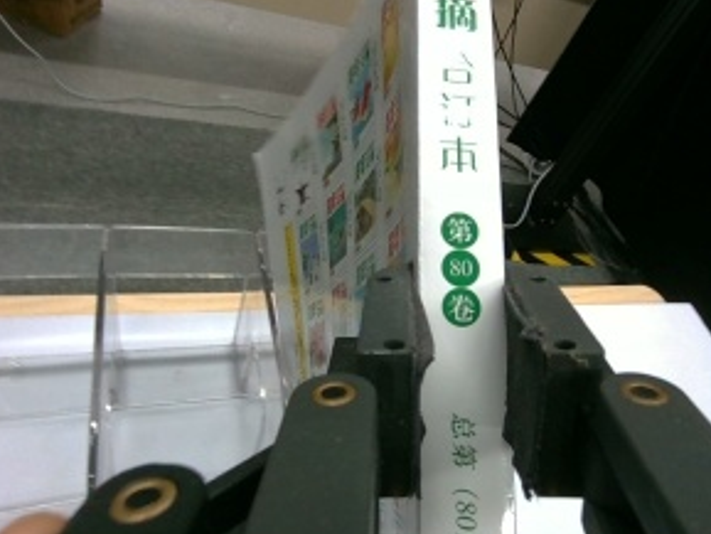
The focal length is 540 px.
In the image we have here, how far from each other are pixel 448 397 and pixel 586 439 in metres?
0.027

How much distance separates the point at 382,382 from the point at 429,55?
0.268 feet

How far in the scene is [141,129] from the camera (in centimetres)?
149.2

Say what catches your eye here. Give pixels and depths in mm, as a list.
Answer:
- book (451,161): 117 mm

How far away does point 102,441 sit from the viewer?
242 mm

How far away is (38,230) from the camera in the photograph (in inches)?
11.28

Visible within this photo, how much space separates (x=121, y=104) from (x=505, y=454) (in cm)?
164.9

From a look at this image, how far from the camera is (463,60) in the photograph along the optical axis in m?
0.126

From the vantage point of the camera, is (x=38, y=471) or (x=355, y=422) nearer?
(x=355, y=422)

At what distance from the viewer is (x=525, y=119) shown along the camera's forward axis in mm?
1592

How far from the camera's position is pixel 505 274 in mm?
110

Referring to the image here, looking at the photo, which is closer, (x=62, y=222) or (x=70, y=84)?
(x=62, y=222)

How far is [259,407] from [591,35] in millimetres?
1366

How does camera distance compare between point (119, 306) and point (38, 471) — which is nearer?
point (38, 471)

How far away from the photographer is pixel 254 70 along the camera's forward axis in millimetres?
1820

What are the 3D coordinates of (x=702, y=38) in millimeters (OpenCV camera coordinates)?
(834, -552, 1198)

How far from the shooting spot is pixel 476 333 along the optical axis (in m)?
0.103

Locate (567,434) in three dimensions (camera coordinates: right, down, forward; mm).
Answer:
(32, 25, 76)
